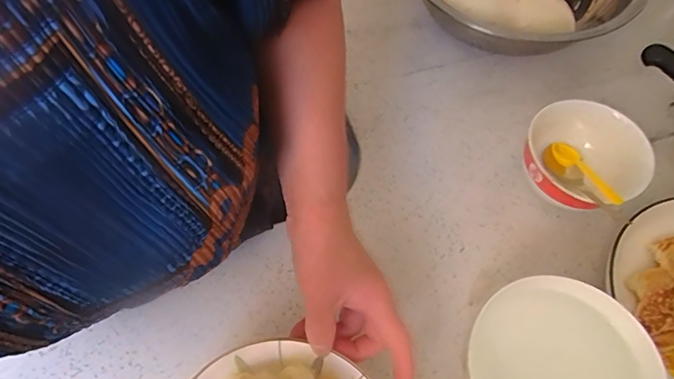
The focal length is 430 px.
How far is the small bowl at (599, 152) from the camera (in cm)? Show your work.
Edges: (522, 154), (654, 154)
True size ≈ 13.4 cm
Apparent size = 654 - 522 = 132 px
Distance from the camera = focal length × true size / apparent size = 430 × 13.4 / 132 = 43.7 cm
